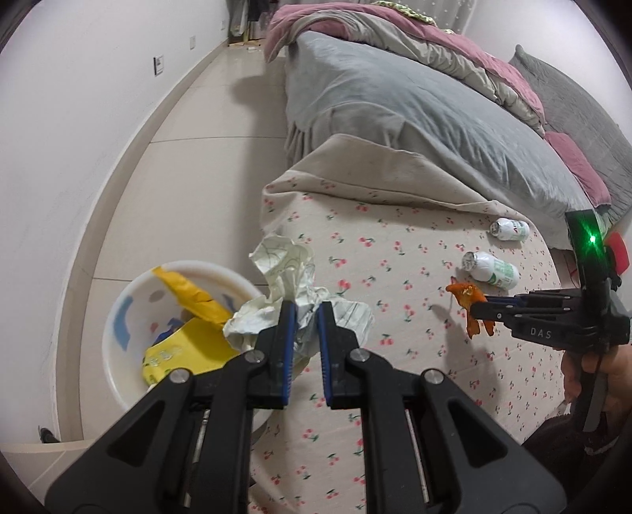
[request] What's the range from the camera to the crumpled paper wad at pixel (292, 293), in centimetres?
[reply] 12.8
[request] Is the separation between the spot at (164, 182) and the camera under 100 centimetres?
[reply] yes
[request] Report the depth value at the cherry-print sheet at pixel (395, 277). In centimetres, please.
[reply] 25.3
